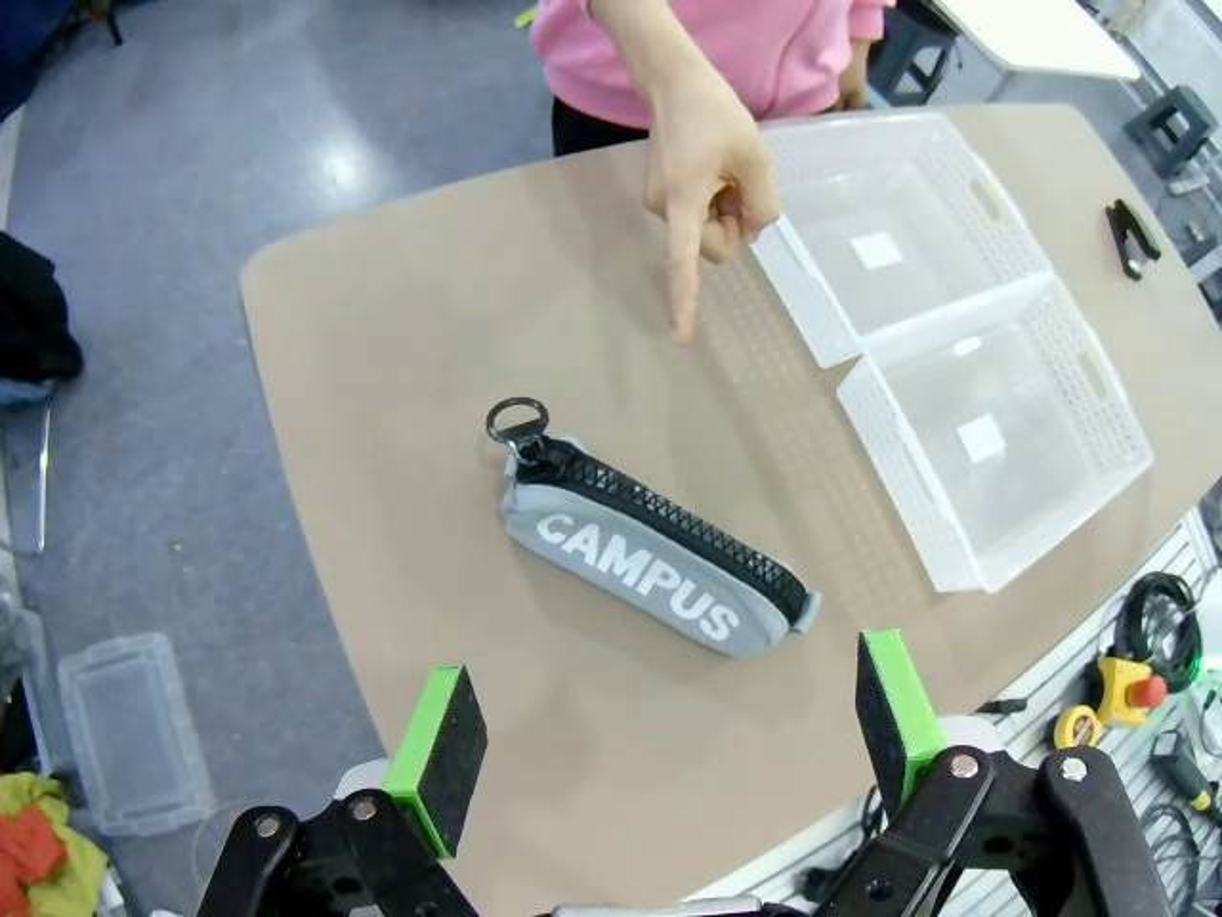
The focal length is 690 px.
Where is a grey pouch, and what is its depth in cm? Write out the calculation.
Location: (592, 520)
Opposite edges: (511, 460), (780, 641)
Apparent size = √((780 - 511)² + (641 - 460)²) = 324 px
Real size ≈ 20.5 cm
Distance = focal length · real size / apparent size = 690 · 20.5 / 324 = 43.7 cm
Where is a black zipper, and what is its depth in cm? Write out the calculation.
Location: (554, 463)
Opposite edges: (522, 451), (807, 599)
Apparent size = √((807 - 522)² + (599 - 451)²) = 321 px
Real size ≈ 20.3 cm
Distance = focal length · real size / apparent size = 690 · 20.3 / 321 = 43.6 cm
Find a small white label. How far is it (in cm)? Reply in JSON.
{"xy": [875, 249], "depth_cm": 63.0}
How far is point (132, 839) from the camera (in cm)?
104.6
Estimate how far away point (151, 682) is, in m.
1.158
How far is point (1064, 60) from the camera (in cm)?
90.2
